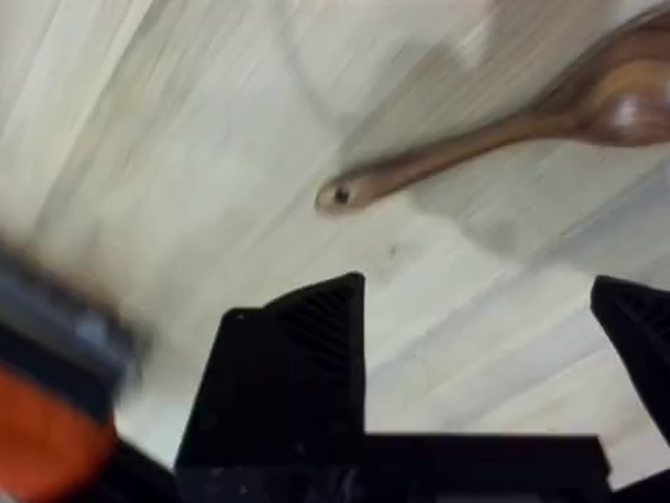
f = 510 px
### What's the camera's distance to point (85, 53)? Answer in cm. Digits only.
34.3

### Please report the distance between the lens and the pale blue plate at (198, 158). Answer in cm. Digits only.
no pale blue plate in this image

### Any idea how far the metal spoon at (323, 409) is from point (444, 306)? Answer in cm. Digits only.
can't see any metal spoon

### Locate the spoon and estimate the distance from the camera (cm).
(592, 104), 25.2 cm

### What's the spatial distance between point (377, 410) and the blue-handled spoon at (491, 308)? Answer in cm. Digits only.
not in this picture

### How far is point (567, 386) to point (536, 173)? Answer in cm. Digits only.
17.1

